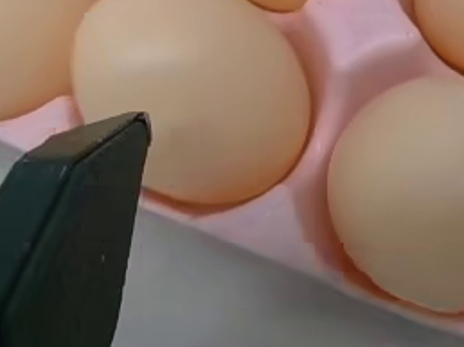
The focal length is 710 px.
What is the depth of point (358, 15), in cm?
12.9
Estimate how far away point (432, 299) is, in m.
0.106
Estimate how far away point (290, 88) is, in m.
0.123
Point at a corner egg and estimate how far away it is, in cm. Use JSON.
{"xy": [450, 189], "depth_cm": 10.1}
